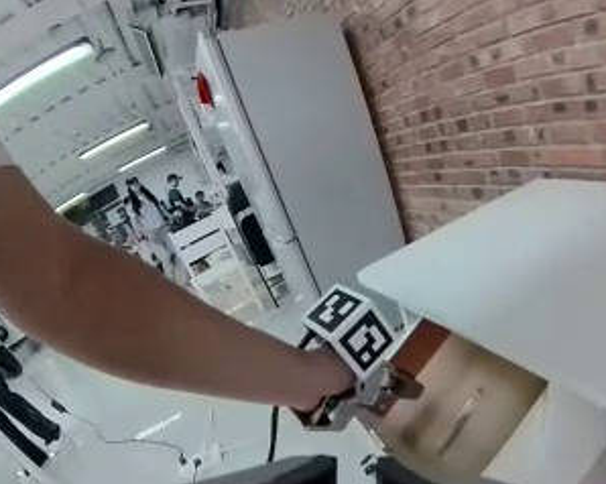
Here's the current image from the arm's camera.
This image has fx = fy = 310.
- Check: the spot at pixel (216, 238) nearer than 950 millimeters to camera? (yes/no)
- no
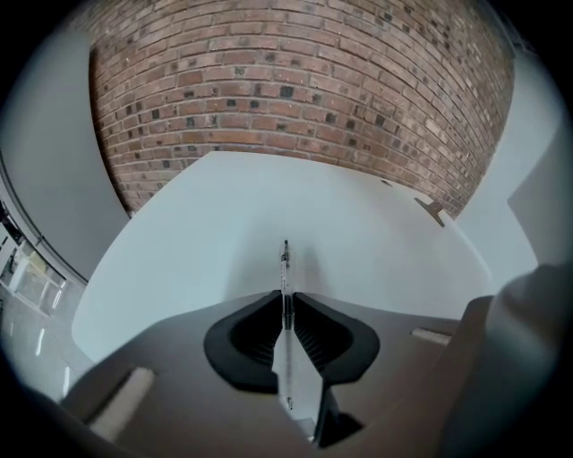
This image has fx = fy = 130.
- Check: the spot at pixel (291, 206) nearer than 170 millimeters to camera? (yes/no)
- no
